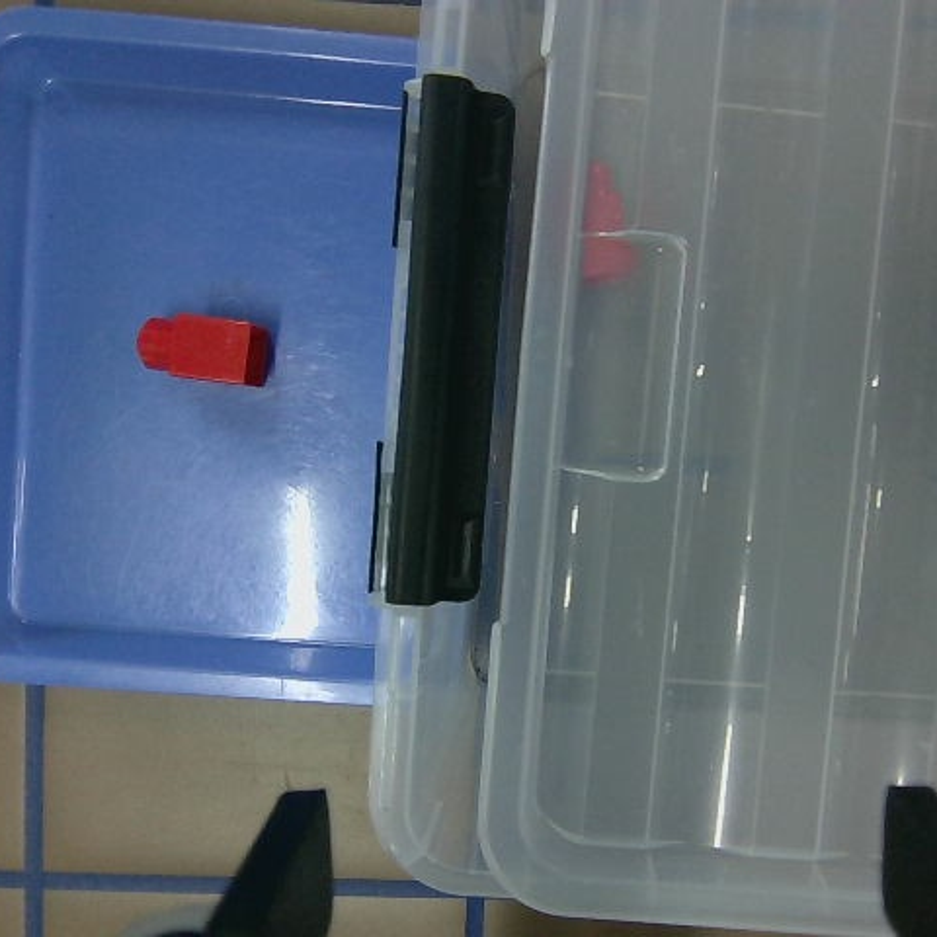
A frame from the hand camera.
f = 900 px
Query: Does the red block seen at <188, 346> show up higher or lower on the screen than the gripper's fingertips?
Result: The red block seen at <188, 346> is higher in the frame.
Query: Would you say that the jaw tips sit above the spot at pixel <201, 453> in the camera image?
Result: No.
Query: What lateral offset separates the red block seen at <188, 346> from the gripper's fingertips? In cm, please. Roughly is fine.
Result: For the red block seen at <188, 346>: 19 cm to the left.
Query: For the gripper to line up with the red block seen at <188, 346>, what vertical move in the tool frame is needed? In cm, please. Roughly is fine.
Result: You need 9 cm up.
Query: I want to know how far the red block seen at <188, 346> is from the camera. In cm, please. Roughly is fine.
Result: About 44 cm from the camera.
